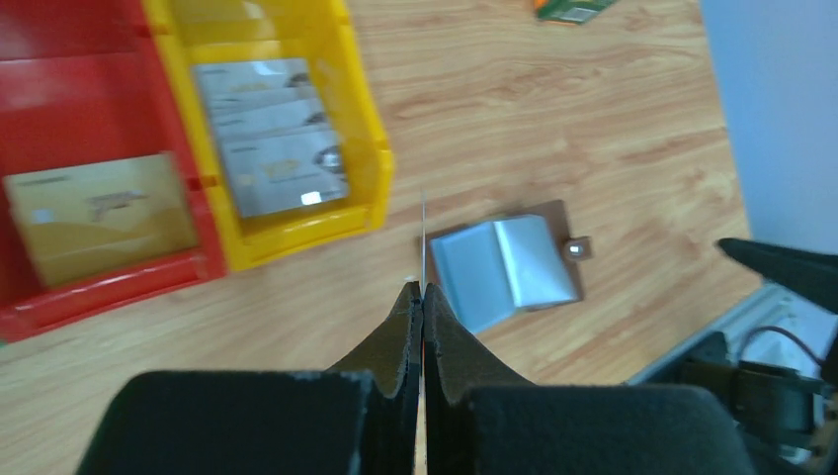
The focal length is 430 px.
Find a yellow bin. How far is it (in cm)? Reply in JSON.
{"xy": [205, 30], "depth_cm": 29.8}
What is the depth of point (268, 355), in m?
0.328
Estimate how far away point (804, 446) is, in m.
0.414
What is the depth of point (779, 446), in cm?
43.1
